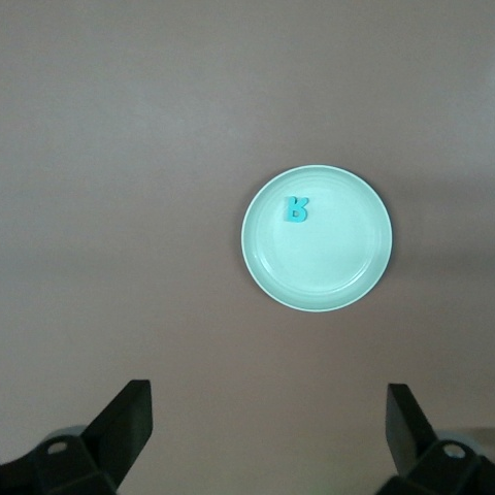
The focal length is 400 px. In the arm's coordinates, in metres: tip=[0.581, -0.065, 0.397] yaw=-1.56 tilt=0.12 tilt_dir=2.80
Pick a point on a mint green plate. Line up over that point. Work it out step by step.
Mint green plate: pixel (316, 229)
Where the gripper would land: (299, 238)
Gap right in the picture ≈ 0.023 m
Gap up in the picture ≈ 0.013 m
Picture right, in the arm's axes = (cos(yaw), sin(yaw)) = (cos(-1.56), sin(-1.56)) = (0.011, -1.000)
Picture up, in the arm's axes = (-sin(yaw), cos(yaw)) = (1.000, 0.011)
Move = gap right × picture right + gap up × picture up = 0.023 × (0.011, -1.000) + 0.013 × (1.000, 0.011) = (0.013, -0.023) m
New position = tip + move = (0.581, -0.065) + (0.013, -0.023) = (0.594, -0.088) m
Length of the move = √(0.013² + (-0.023)²) = 0.026 m
Already lined up (within 0.02 m)? 0.026 ≥ 0.02, so no
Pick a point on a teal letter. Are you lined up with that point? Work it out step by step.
Teal letter: pixel (297, 213)
Where the gripper would land: (299, 238)
Gap right in the picture ≈ -0.003 m
Gap up in the picture ≈ 0.035 m
Picture right, in the arm's axes = (cos(yaw), sin(yaw)) = (cos(-1.56), sin(-1.56)) = (0.011, -1.000)
Picture up, in the arm's axes = (-sin(yaw), cos(yaw)) = (1.000, 0.011)
Move = gap right × picture right + gap up × picture up = -0.003 × (0.011, -1.000) + 0.035 × (1.000, 0.011) = (0.035, 0.003) m
New position = tip + move = (0.581, -0.065) + (0.035, 0.003) = (0.616, -0.062) m
Length of the move = √(0.035² + 0.003²) = 0.035 m
Lined up (within 0.02 m)? 0.035 ≥ 0.02, so no
